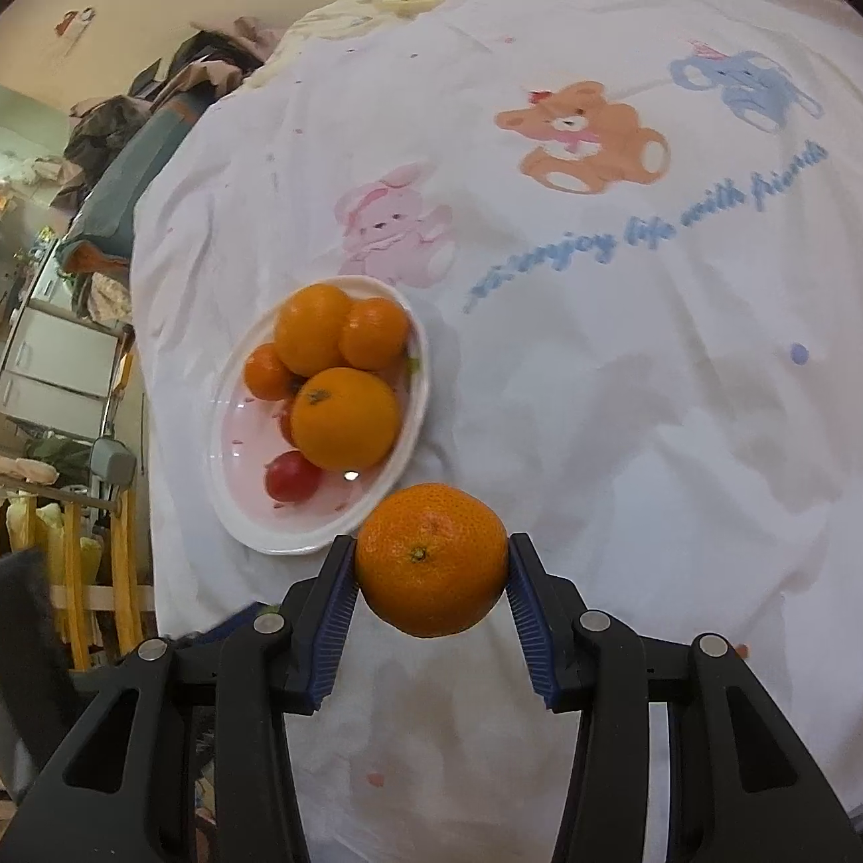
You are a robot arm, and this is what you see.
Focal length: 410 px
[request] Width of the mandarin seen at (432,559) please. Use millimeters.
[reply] About 41 mm.
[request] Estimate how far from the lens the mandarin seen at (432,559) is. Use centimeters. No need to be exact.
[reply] 10 cm from the camera.
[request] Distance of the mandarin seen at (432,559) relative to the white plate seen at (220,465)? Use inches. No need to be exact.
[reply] About 10 in apart.
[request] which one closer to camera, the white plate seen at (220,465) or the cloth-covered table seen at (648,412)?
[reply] The cloth-covered table is nearer.
